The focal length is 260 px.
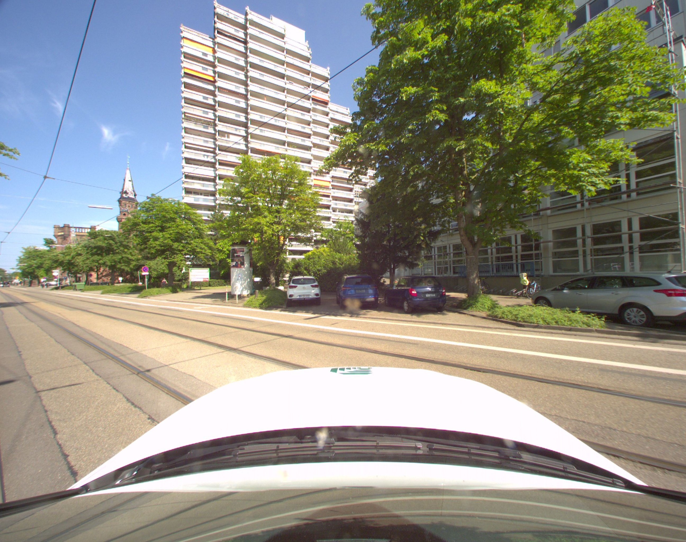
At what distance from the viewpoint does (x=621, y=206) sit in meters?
13.4

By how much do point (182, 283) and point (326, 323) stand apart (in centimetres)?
3678

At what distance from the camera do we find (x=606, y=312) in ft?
24.6

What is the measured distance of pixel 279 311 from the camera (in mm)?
11921

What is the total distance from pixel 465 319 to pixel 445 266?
57.9 feet

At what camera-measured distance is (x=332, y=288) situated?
66.7ft

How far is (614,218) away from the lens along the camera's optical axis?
1361 cm

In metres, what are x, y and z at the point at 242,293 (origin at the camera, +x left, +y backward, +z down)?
(6.58, -16.00, 1.48)

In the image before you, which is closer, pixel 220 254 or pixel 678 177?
pixel 678 177

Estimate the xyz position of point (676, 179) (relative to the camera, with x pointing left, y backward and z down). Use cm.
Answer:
(-1433, -1118, -386)

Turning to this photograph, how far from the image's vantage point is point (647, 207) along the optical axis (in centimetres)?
1240

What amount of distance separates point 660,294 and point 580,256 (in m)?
10.2

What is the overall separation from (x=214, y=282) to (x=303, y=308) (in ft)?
108

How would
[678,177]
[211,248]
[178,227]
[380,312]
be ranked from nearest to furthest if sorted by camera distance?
[380,312] < [678,177] < [178,227] < [211,248]

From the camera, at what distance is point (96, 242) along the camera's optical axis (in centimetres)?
4174

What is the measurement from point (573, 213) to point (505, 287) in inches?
222

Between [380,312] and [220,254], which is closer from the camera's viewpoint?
[380,312]

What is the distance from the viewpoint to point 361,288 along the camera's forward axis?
11440 millimetres

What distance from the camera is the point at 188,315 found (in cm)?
1061

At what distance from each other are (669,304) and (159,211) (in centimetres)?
3624

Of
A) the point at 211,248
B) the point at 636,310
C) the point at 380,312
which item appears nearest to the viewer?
the point at 636,310

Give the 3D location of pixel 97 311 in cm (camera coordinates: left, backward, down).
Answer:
(1269, -1301, 208)

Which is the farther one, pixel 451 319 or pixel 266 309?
pixel 266 309
